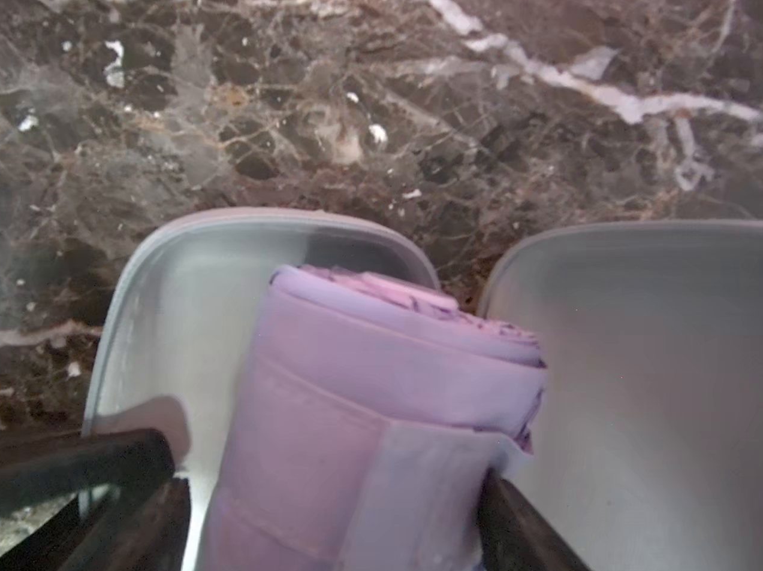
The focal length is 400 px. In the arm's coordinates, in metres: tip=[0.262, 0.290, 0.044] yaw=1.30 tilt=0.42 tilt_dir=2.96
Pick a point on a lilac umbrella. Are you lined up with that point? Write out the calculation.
Lilac umbrella: at (379, 467)
Going straight down, the gripper lands at: (333, 493)
Error right in the picture ≈ 0.009 m
Error up in the picture ≈ 0.017 m
Picture right, in the arm's axes = (cos(yaw), sin(yaw)) = (cos(1.30), sin(1.30)) = (0.267, 0.964)
Picture up, in the arm's axes = (-sin(yaw), cos(yaw)) = (-0.964, 0.267)
Move = error right * picture right + error up * picture up = 0.009 * (0.267, 0.964) + 0.017 * (-0.964, 0.267) = (-0.014, 0.013) m
Target = tip + move = (0.262, 0.290) + (-0.014, 0.013) = (0.248, 0.303) m
Length of the move = sqrt((-0.014)^2 + 0.013^2) = 0.019 m
Lined up (within 0.02 m)? 0.019 < 0.02, so yes
